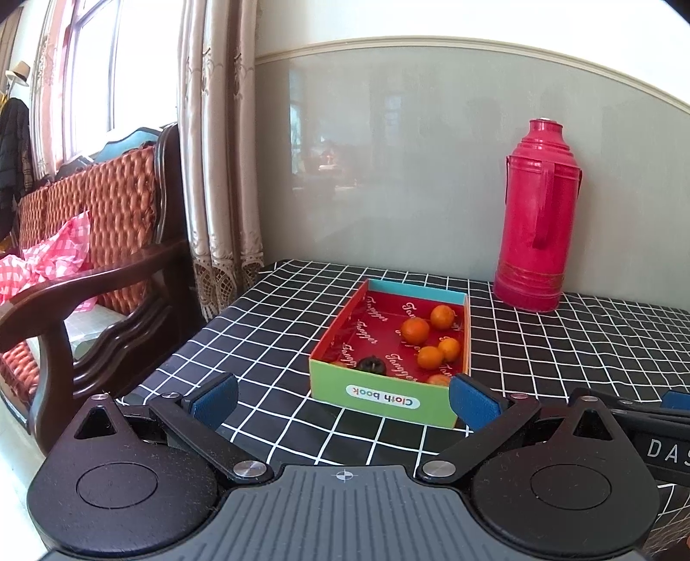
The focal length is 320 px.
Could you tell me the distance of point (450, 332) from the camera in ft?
1.564

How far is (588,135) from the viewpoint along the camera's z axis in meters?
0.481

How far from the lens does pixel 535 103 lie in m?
0.500

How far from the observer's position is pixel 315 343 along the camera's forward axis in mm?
457

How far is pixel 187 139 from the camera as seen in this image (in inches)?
24.19

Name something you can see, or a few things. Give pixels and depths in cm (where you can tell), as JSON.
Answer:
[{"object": "tall red thermos", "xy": [537, 215], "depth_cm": 46.1}, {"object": "colourful cardboard box", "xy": [384, 399], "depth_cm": 31.5}, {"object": "dark wrinkled fruit", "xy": [371, 364]}, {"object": "wooden armchair", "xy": [99, 276], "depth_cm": 50.3}]

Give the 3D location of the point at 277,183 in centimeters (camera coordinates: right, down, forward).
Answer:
(-16.7, -28.6, 76.0)

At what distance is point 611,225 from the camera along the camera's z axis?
1.747 ft

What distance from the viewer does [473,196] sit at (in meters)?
0.631

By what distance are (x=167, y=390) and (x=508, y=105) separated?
79.1cm

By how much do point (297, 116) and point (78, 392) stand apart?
797 mm

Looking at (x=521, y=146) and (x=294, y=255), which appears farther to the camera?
(x=294, y=255)

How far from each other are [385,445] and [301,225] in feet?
1.998

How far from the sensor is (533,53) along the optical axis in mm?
448

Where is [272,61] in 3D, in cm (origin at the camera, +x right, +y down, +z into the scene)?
(-18.0, -59.1, 63.5)

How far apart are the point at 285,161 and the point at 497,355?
63.5 cm

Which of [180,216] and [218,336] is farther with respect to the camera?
[180,216]

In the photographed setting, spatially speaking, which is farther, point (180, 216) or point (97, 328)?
point (180, 216)
